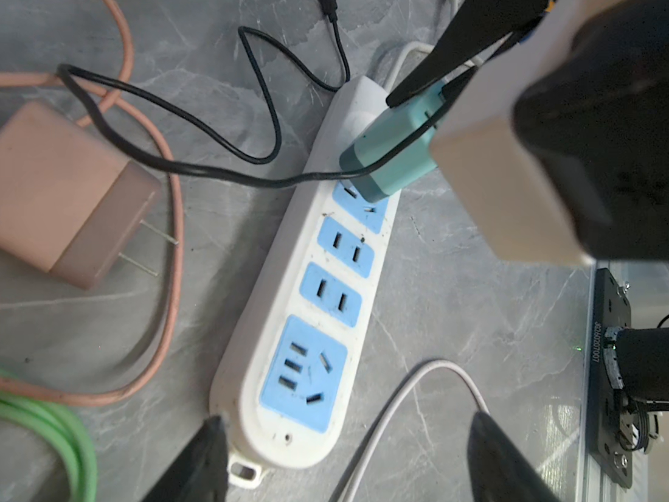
Moving forward 9.3 centimetres along where it's aimed, does the hand stay short of the white power strip? (yes/no)
Answer:
no
How far to go forward till I'm level with the teal plug at (399, 121)?
Answer:
approx. 9.6 centimetres
How far laterally do the gripper fingers have to travel to be aligned with the white power strip?
Answer:
left by 2.8 centimetres
Does aligning the hand with the teal plug at (399, 121) involve moving right? (yes/no)
Answer:
yes
Quick one: in the hand's frame, is the teal plug at (399, 121) up or down from the tool line, and how far?
Answer:
up by 4.2 centimetres
